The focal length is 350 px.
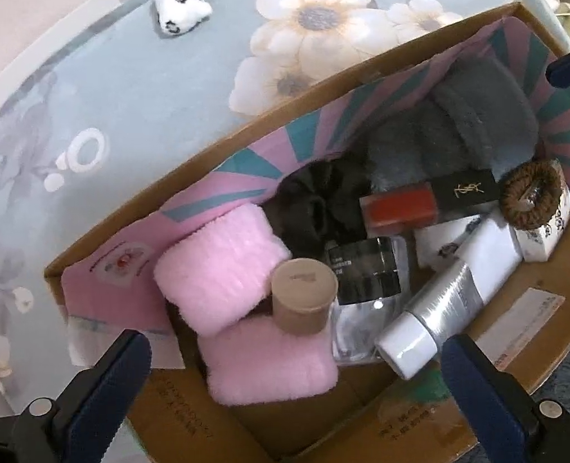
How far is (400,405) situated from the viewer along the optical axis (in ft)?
0.590

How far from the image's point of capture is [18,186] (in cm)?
24.2

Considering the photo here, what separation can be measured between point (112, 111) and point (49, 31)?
161mm

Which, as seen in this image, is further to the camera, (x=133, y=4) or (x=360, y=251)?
(x=133, y=4)

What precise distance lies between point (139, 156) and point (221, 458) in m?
0.224

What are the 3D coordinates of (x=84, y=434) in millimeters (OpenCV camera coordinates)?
(-51, 49, 64)

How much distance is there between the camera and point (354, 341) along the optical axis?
0.202m

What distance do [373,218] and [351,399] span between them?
12.5cm

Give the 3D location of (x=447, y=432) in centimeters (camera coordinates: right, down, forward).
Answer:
(7.9, 9.6, 13.3)

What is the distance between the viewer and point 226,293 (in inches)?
7.28

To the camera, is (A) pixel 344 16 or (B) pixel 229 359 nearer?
(B) pixel 229 359

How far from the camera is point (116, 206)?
24.4cm

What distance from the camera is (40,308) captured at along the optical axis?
225mm

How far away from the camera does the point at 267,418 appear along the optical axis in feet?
0.696

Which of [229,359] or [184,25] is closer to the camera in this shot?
[229,359]

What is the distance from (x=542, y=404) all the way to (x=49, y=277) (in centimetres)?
19.8

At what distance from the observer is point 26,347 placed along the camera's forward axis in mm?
217
